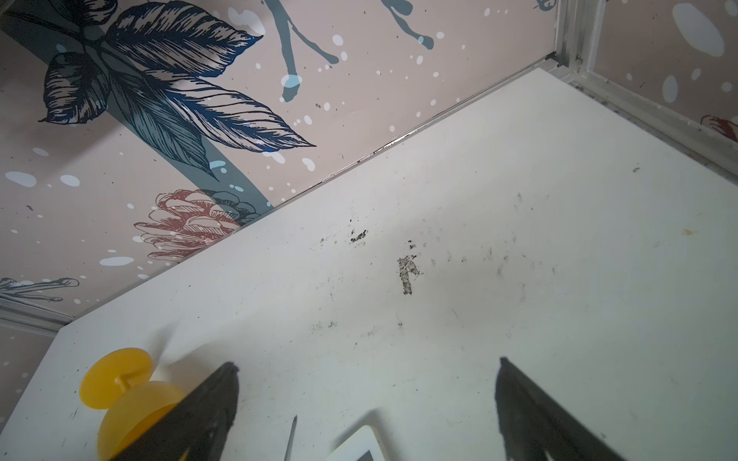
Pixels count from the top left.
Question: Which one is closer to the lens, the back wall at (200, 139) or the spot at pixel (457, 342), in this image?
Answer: The spot at pixel (457, 342)

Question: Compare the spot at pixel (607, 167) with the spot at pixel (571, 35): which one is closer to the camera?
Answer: The spot at pixel (607, 167)

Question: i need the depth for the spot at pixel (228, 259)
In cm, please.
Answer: About 46.9 cm

